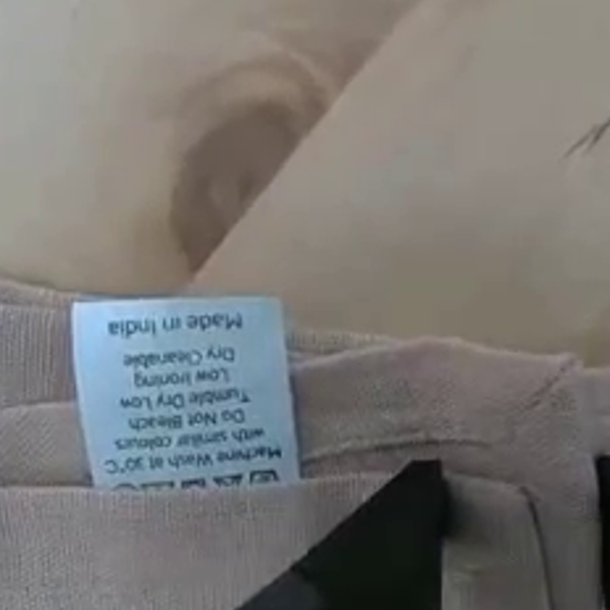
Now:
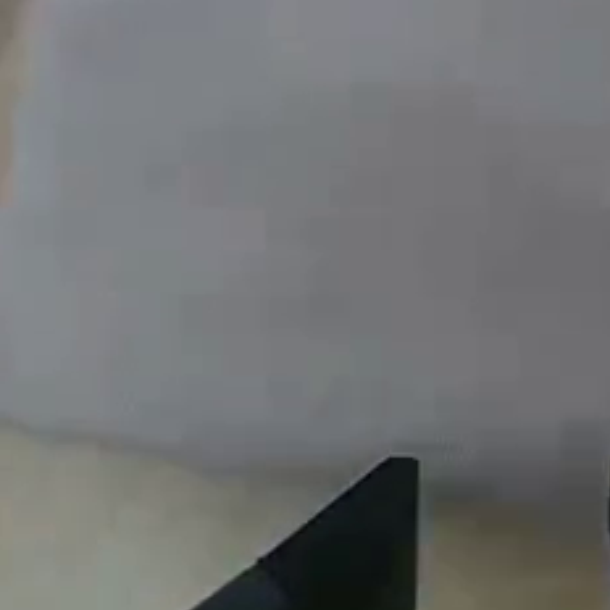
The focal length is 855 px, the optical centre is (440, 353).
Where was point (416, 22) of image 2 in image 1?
out of view
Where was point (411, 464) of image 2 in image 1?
on the gripper
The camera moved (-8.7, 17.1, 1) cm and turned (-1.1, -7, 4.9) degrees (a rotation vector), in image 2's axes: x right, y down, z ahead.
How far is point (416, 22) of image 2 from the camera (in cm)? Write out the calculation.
Same point in image 1: out of view, so can't triangulate
Estimated depth ≈ 12.0 cm
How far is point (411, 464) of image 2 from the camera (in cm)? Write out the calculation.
Same point in image 1: it moves with the camera, so can't triangulate
Estimated depth ≈ 10.3 cm
